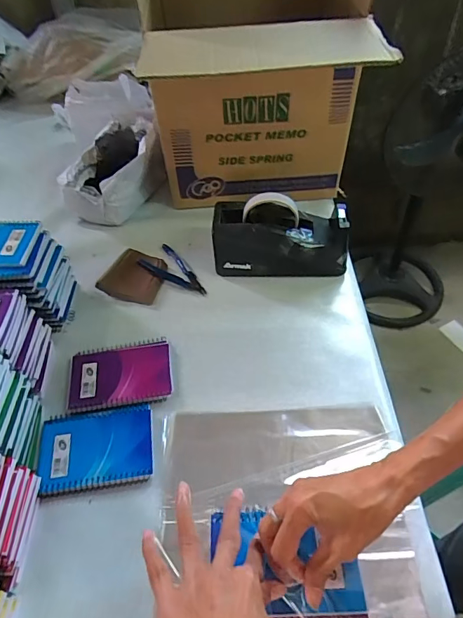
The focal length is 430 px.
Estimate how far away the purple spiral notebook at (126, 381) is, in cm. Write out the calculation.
Opposite edges: (68, 386), (171, 370)
Real size ≈ 13.8 cm
Size in pixels = sqrt((171 - 68)^2 + (386 - 370)^2) = 104 px
Distance = focal length * real size / size in pixels = 430 * 13.8 / 104 = 57.1 cm
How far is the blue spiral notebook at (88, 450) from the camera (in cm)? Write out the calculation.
Opposite edges: (38, 460), (152, 442)
Real size ≈ 13.6 cm
Size in pixels = sqrt((152 - 38)^2 + (460 - 442)^2) = 115 px
Distance = focal length * real size / size in pixels = 430 * 13.6 / 115 = 50.9 cm
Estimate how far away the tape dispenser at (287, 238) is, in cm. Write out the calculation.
Opposite edges: (211, 238), (348, 236)
Real size ≈ 20.8 cm
Size in pixels = sqrt((348 - 211)^2 + (238 - 236)^2) = 137 px
Distance = focal length * real size / size in pixels = 430 * 20.8 / 137 = 65.3 cm
